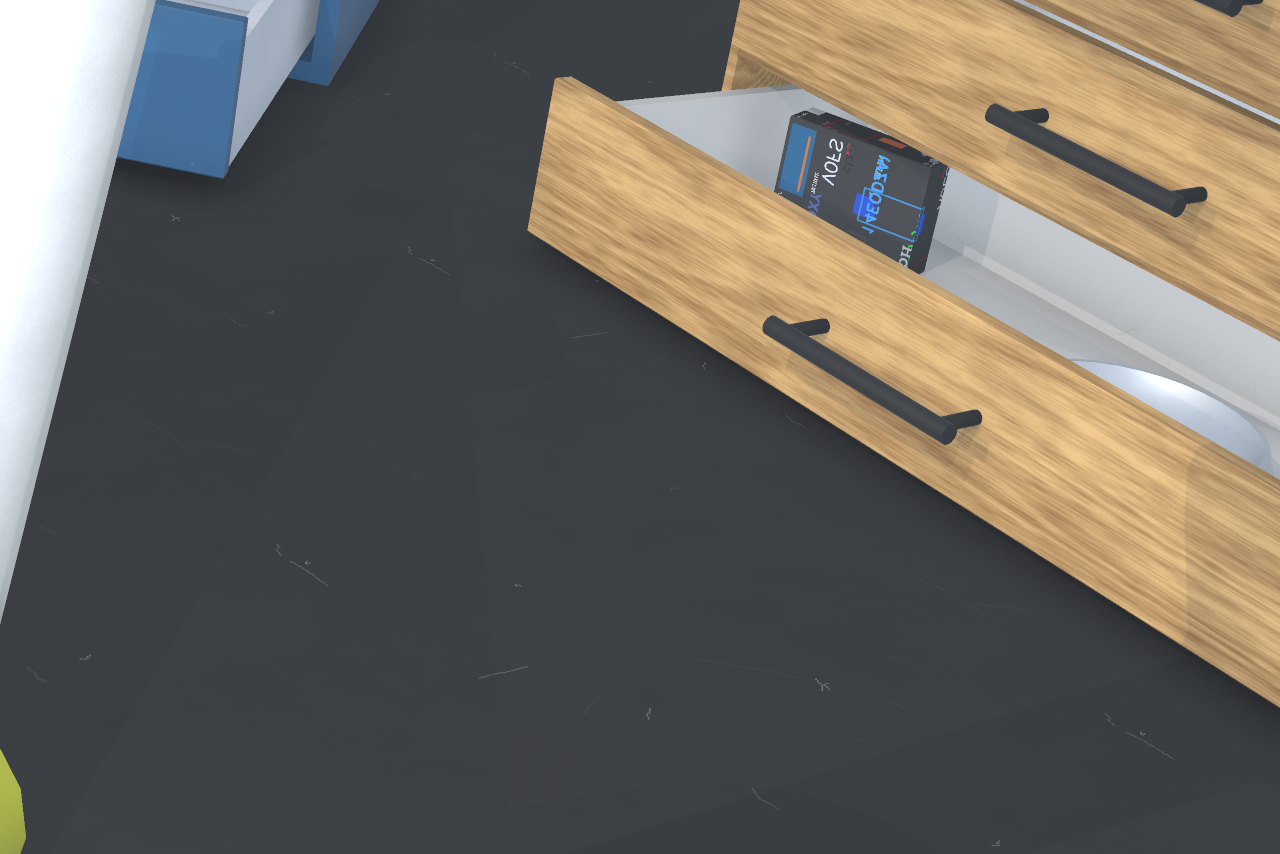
Depth reading at the point at (142, 97)? A rough figure will do.
1.6 meters
Depth to the point at (57, 115), please. A rough figure will do.
0.7 meters
Estimate the distance from the camera to the point at (43, 222). A rough figure will do.
0.7 meters
Relative to the camera, is the point at (135, 424) nearer than the point at (639, 95)? Reply YES or NO.
YES
How long would a straight line from the point at (135, 424) to the point at (142, 97) be? A rough figure will do.
0.3 meters
Tell me how far into the scene the point at (1045, 455) sits, measured from the camera. A rough figure will do.
1.4 meters
Find out if the point at (699, 533) is farther than 0.8 meters from the camera
Reply YES or NO.
YES
